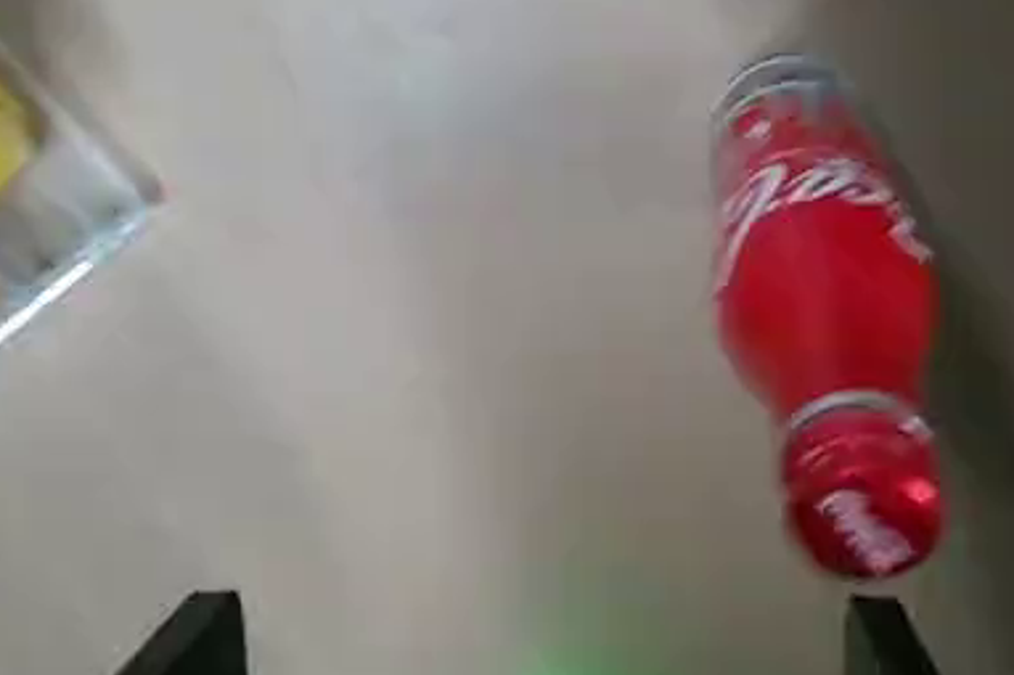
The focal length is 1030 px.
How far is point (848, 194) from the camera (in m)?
0.238
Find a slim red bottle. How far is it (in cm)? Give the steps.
Position in the image: (822, 271)
Opposite edges: (719, 320), (933, 312)
Size in pixels = √((933 - 719)² + (320 - 312)²) = 214 px
True size ≈ 4.7 cm
Depth = focal length · true size / size in pixels = 1030 · 4.7 / 214 = 22.6 cm
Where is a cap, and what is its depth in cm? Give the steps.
Position in the image: (861, 496)
Opposite edges: (850, 407), (873, 578)
Size in pixels = √((873 - 850)² + (578 - 407)²) = 173 px
True size ≈ 3.0 cm
Depth = focal length · true size / size in pixels = 1030 · 3.0 / 173 = 17.9 cm
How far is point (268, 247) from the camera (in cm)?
37.5
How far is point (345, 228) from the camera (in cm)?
36.8
